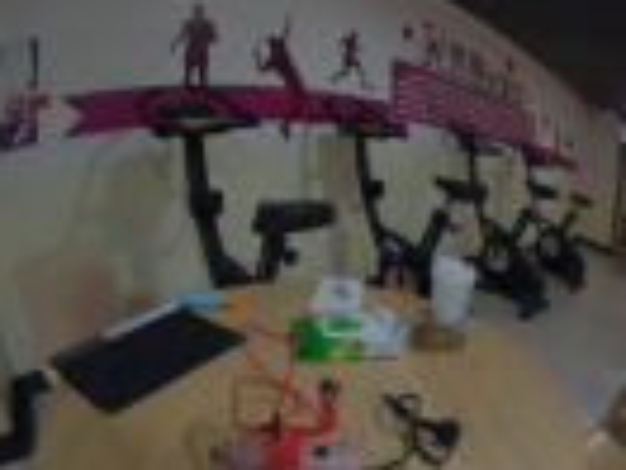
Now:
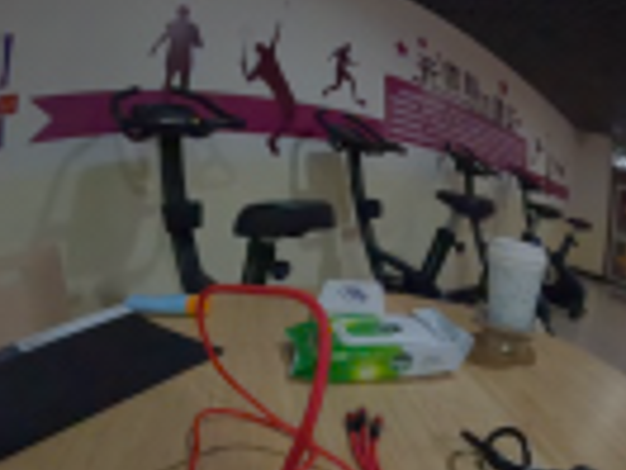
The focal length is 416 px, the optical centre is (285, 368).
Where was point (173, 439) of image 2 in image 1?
[222, 395]
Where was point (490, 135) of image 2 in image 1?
[496, 111]
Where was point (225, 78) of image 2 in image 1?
[240, 70]
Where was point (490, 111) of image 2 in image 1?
[496, 89]
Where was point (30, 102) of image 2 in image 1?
[61, 101]
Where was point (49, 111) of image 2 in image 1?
[80, 109]
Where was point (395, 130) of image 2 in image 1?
[401, 111]
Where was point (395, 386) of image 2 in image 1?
[356, 363]
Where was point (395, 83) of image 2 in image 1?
[401, 66]
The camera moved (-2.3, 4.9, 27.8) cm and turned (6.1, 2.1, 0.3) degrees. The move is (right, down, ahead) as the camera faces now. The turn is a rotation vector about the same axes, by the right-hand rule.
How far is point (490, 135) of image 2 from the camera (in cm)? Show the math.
Match in image 1: (496, 111)
Lens distortion: too large to triangulate
Depth by eye ≈ 320.1 cm
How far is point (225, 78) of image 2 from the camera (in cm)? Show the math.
Match in image 1: (240, 70)
Lens distortion: too large to triangulate
Depth by eye ≈ 170.2 cm
